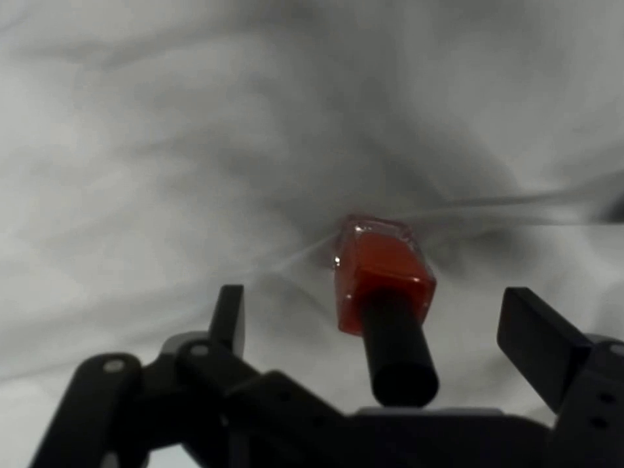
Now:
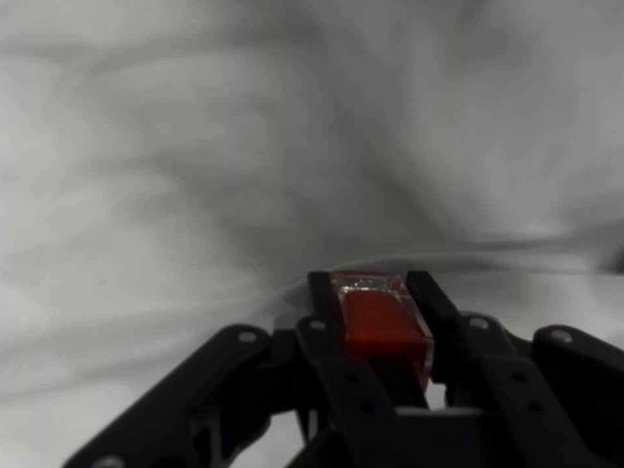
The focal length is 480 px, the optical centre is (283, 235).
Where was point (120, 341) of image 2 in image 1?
[152, 310]
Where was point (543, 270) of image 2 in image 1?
[541, 224]
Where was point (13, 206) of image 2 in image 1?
[48, 194]
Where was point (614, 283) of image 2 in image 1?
[609, 232]
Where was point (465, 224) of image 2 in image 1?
[464, 185]
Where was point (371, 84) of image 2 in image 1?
[367, 58]
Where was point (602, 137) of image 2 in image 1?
[593, 94]
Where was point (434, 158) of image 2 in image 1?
[431, 124]
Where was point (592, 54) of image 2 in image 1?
[579, 14]
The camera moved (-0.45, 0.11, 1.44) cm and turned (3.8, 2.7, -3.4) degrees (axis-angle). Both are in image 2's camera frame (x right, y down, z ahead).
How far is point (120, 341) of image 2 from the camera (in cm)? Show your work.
Match in image 1: (152, 310)
Lens distortion: small
Corrected for the turn = (152, 310) rotated by (-3.8, -2.7, 3.4) degrees = (120, 335)
Disparity in y = 335 - 341 = -6 px, too small to triangulate
Estimated depth ≈ 19.3 cm
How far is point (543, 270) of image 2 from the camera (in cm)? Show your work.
Match in image 1: (541, 224)
Lens distortion: small
Corrected for the turn = (541, 224) rotated by (-3.8, -2.7, 3.4) degrees = (512, 270)
Disparity in x = 512 - 543 = -31 px
Pixels from centre = 512 - 283 = 229 px
Depth = (focal length · move right - pixels from centre · move ahead) / disparity = (480 · (-0.45) - 229 · 1.44) / (-31) = (-216 - 329.76) / (-31) = -545.76 / (-31) = 17.6 cm
